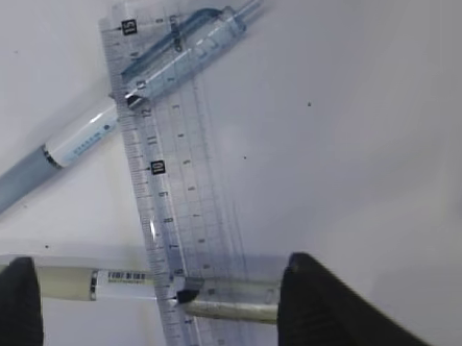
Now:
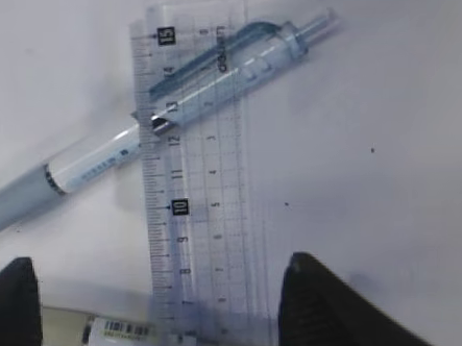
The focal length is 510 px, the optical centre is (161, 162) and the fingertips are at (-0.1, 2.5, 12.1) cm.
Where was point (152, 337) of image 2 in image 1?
[148, 279]
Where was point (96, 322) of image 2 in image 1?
[100, 274]
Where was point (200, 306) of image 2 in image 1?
[184, 248]
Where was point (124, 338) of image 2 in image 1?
[125, 283]
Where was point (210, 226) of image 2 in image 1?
[184, 180]
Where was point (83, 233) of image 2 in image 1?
[81, 200]
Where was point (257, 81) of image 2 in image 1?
[208, 57]
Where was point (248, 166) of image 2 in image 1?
[209, 127]
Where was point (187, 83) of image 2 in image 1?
[151, 65]
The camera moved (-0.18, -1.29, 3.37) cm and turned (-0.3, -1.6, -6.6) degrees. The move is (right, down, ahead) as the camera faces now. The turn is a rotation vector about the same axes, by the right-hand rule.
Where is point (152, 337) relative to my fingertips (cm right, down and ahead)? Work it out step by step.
Same point in image 1: (148, 279)
Lens distortion: small
Without the rotation = (148, 279) rotated by (0.3, 1.6, 6.6) degrees = (149, 275)
Disparity in y = 275 - 337 = -62 px
Pixels from centre = 275 - 162 = 113 px
Depth = (focal length × move down - pixels from centre × move ahead) / disparity = (510 × (-1.29) - 113 × 3.37) / (-62) = (-657.9 - 380.81) / (-62) = -1038.71 / (-62) = 16.8 cm
Right of the camera = (x - centre x) × depth / focal length = (152 - 161) × 16.8 / 510 = -0.3 cm
Down from the camera = (y - centre y) × depth / focal length = (337 - 162) × 16.8 / 510 = 5.8 cm
Offset = (right, down, depth) - fingertips = (-0.3, 5.8, 16.8) - (-0.1, 2.5, 12.1) = (-0.2, 3.3, 4.7) cm
Between the fingers? no
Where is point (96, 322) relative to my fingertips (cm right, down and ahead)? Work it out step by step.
Same point in image 1: (100, 274)
Lens distortion: small
Without the rotation = (100, 274) rotated by (0.3, 1.6, 6.6) degrees = (102, 264)
Disparity in y = 264 - 322 = -58 px
Pixels from centre = 264 - 162 = 102 px
Depth = (focal length × move down - pixels from centre × move ahead) / disparity = (510 × (-1.29) - 102 × 3.37) / (-58) = (-657.9 - 343.74) / (-58) = -1001.64 / (-58) = 17.3 cm
Right of the camera = (x - centre x) × depth / focal length = (96 - 161) × 17.3 / 510 = -2.2 cm
Down from the camera = (y - centre y) × depth / focal length = (322 - 162) × 17.3 / 510 = 5.4 cm
Offset = (right, down, depth) - fingertips = (-2.2, 5.4, 17.3) - (-0.1, 2.5, 12.1) = (-2.1, 2.9, 5.2) cm
Between the fingers? no
